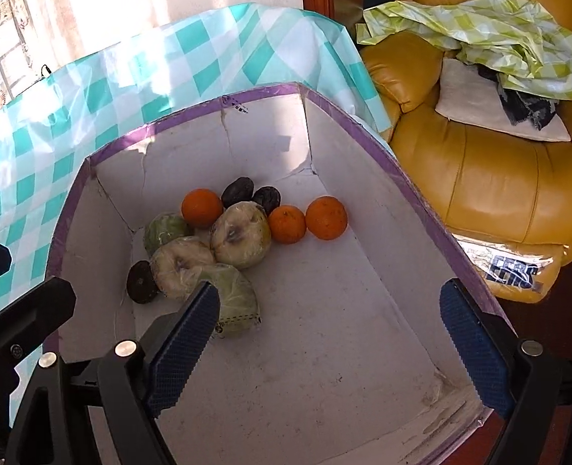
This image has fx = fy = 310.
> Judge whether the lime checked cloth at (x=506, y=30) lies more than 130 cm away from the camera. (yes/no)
No.
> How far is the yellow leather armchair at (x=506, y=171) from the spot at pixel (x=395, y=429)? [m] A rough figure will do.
0.70
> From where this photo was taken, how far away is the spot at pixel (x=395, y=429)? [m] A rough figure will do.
0.18
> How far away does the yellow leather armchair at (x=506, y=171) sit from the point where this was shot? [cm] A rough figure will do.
62
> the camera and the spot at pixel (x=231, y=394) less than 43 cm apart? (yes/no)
Yes.
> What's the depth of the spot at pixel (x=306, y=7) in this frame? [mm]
569
